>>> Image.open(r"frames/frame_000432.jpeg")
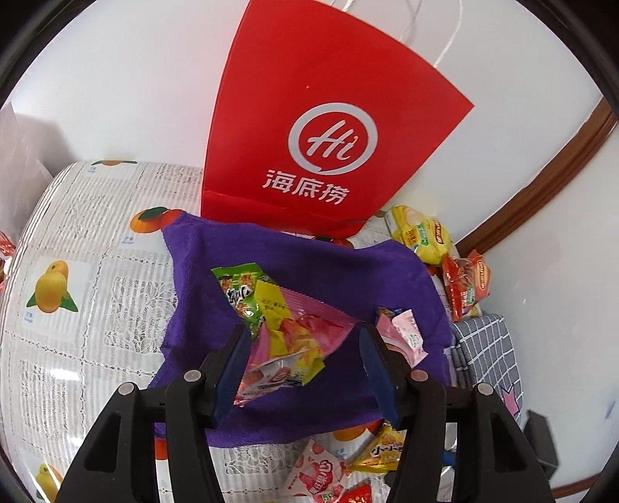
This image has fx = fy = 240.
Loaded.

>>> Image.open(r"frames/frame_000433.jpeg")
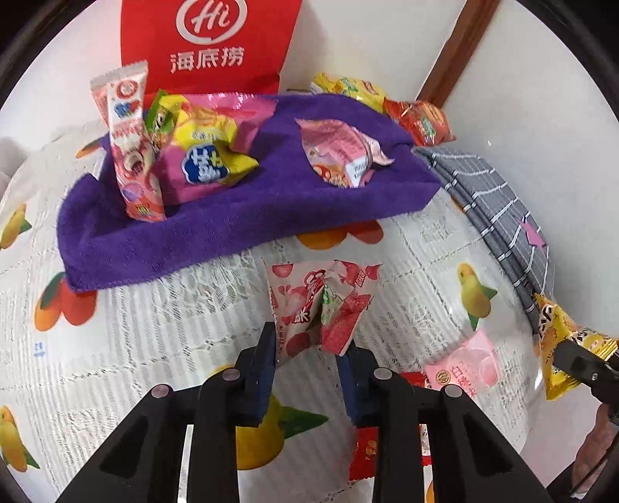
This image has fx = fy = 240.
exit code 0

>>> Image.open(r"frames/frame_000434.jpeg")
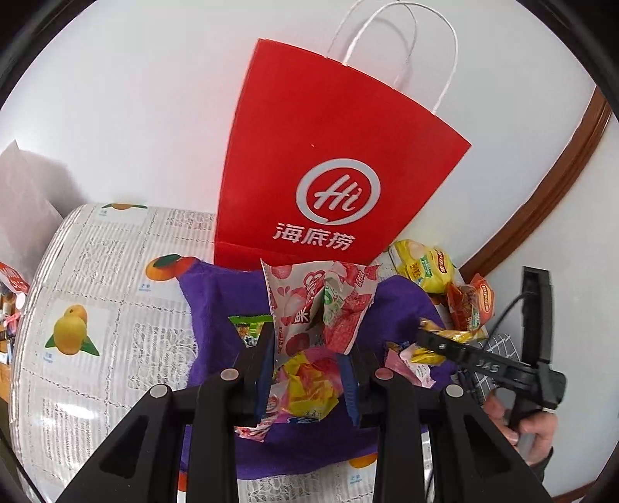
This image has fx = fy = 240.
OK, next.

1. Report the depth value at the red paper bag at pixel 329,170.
7.9 in.
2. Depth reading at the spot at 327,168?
7.8 in.
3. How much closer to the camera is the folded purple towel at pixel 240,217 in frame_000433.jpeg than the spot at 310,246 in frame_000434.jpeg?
5.5 in.
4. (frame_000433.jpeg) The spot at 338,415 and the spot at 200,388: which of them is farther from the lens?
The spot at 338,415.
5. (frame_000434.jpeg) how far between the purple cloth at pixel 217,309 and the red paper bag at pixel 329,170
7.0 in.
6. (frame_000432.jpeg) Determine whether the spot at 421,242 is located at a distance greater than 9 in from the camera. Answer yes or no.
Yes.
